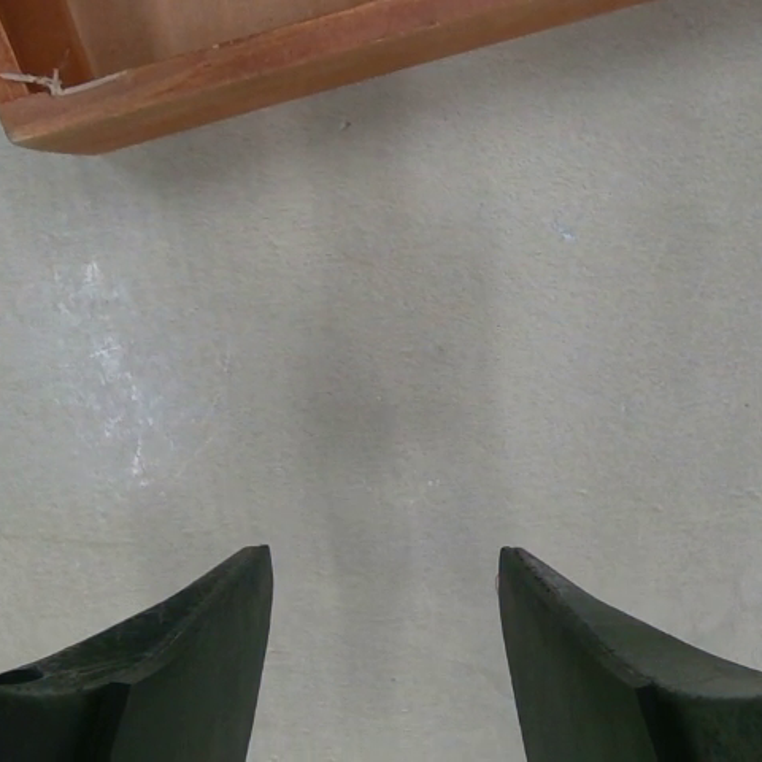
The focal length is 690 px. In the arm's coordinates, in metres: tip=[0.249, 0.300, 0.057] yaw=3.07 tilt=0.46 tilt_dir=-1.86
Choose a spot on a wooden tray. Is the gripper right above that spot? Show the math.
Wooden tray: pixel (113, 48)
Spot straight below the gripper: (365, 469)
Error right in the picture ~ -0.057 m
Error up in the picture ~ 0.106 m
Picture right, in the arm's axes = (cos(yaw), sin(yaw)) = (cos(3.07), sin(3.07)) = (-0.997, 0.072)
Picture up, in the arm's axes = (-sin(yaw), cos(yaw)) = (-0.072, -0.997)
Move = error right * picture right + error up * picture up = -0.057 * (-0.997, 0.072) + 0.106 * (-0.072, -0.997) = (0.049, -0.110) m
Goal = tip + move = (0.249, 0.300) + (0.049, -0.110) = (0.298, 0.190) m
Distance to move = sqrt(0.049**2 + (-0.110)**2) = 0.120 m
Lined up (within 0.02 m)? 0.120 >= 0.02, so no
